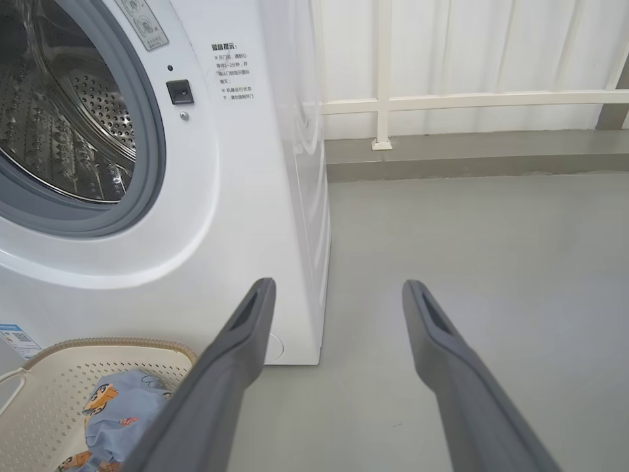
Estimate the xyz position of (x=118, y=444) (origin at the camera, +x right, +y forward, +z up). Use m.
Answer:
(-0.233, 0.387, -0.247)

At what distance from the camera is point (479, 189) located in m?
1.01

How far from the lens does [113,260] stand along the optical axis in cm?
45.8

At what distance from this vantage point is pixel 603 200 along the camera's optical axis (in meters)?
0.89

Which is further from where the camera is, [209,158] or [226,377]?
[209,158]

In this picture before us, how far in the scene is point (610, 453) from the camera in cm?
39.8

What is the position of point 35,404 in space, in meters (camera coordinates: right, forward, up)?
(-0.404, 0.470, -0.243)

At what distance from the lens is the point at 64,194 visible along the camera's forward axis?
47.3 centimetres

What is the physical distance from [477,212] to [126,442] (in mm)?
914

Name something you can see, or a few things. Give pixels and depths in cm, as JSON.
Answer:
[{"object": "white railing", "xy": [499, 98], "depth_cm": 102.3}]

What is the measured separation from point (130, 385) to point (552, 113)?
4.883ft

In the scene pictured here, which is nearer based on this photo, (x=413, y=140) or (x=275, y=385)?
(x=275, y=385)

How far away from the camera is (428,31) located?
104.1 centimetres

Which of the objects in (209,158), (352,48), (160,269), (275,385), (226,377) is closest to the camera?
(226,377)

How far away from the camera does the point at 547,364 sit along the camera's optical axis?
51.4 cm

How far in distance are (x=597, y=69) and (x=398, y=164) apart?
2.353 feet

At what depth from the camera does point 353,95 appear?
1116 millimetres

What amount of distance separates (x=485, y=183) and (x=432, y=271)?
491 millimetres
